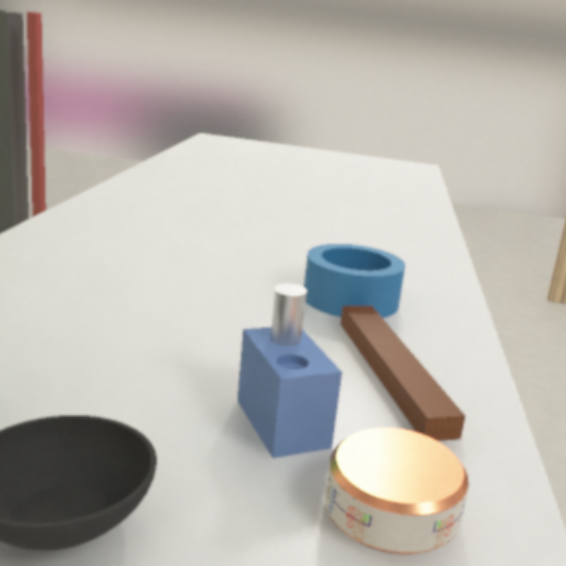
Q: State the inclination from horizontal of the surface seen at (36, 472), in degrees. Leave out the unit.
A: 44
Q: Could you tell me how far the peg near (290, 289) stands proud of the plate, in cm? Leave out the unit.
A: 4
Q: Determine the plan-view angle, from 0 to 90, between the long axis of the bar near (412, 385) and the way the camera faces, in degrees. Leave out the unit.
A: 14
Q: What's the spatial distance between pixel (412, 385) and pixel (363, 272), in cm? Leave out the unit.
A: 19
